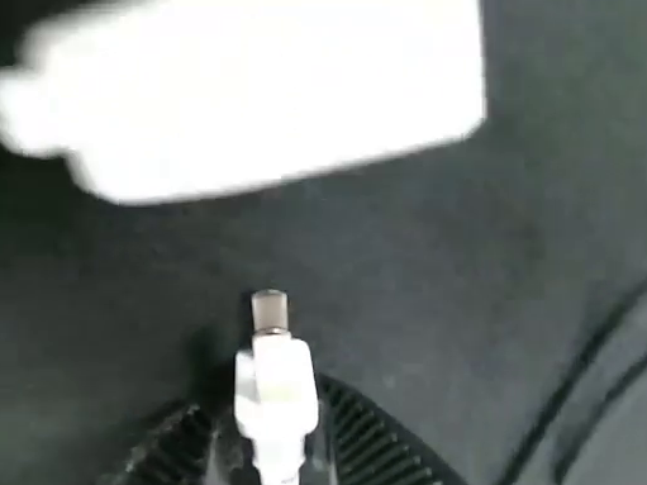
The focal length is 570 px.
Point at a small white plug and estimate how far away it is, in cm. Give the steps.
Position in the image: (275, 383)
Edge pixels: (234, 407), (318, 407)
Size in the image = 318 − 234 = 84 px
True size ≈ 1.6 cm
Distance from the camera = focal length × true size / size in the image = 570 × 1.6 / 84 = 10.9 cm
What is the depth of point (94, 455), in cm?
10.8
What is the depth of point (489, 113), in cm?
11.5
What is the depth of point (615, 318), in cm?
17.0
